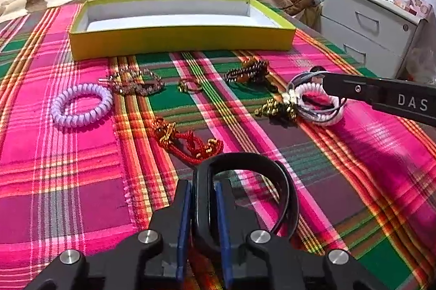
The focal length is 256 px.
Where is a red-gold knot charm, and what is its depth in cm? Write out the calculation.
Location: (188, 140)
Opposite edges: (179, 159), (190, 130)
Apparent size = √((190 - 179)² + (159 - 130)²) = 31 px
Physical size ≈ 2.1 cm
Depth = focal length × physical size / apparent size = 256 × 2.1 / 31 = 17.3 cm
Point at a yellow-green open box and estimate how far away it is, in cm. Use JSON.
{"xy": [181, 36], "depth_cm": 27.5}
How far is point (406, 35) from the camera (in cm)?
65.6
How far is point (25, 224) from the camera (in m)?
0.11
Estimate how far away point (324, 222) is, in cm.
13.8
